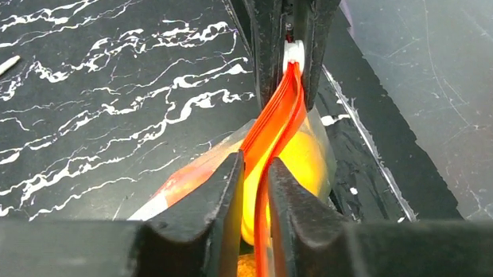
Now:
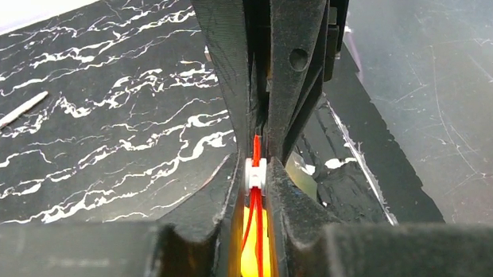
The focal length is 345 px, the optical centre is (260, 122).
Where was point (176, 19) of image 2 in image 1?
out of view
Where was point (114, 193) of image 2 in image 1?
[99, 158]
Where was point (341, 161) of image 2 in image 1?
[334, 118]
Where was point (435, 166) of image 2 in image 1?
[428, 120]
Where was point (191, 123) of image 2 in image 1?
[177, 84]
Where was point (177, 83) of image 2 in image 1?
[160, 43]
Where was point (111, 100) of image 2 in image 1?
[90, 63]
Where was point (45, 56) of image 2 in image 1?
[14, 18]
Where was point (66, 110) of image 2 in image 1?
[41, 75]
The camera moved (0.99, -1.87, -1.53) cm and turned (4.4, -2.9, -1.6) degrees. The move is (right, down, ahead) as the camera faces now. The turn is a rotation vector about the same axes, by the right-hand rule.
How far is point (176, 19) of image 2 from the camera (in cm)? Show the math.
Same point in image 1: out of view, so can't triangulate
Estimated depth ~ 59.0 cm
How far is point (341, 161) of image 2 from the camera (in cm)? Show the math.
Same point in image 1: (334, 118)
Lens distortion: small
With the camera's turn undone = (334, 118) rotated by (-4.4, 2.9, 1.6) degrees = (352, 147)
Parallax in y = 147 - 161 = -14 px
Pixels from centre = 147 - 122 = 25 px
Depth = (focal length * move down - pixels from centre * move ahead) / parallax = (345 * (-1.87) - 25 * (-1.53)) / (-14) = (-645.15 - (-38.25)) / (-14) = -606.9 / (-14) = 43.4 cm
